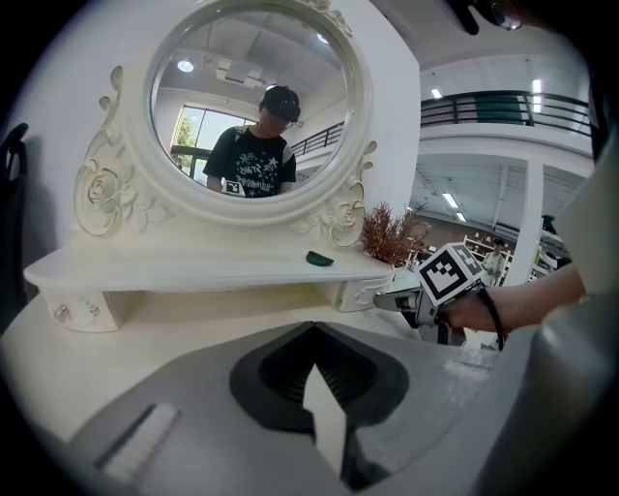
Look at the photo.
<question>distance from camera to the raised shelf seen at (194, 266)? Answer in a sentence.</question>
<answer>The range from the camera to the raised shelf seen at (194, 266) is 166 millimetres.</answer>
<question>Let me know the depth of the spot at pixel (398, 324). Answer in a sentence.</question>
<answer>The spot at pixel (398, 324) sits 273 millimetres from the camera.</answer>
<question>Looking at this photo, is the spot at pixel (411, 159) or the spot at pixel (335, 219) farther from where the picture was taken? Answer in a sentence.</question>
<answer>Out of the spot at pixel (411, 159) and the spot at pixel (335, 219), the one further from the camera is the spot at pixel (411, 159).</answer>
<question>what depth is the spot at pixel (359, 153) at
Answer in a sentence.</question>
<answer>In camera coordinates, the spot at pixel (359, 153) has a depth of 313 millimetres.</answer>
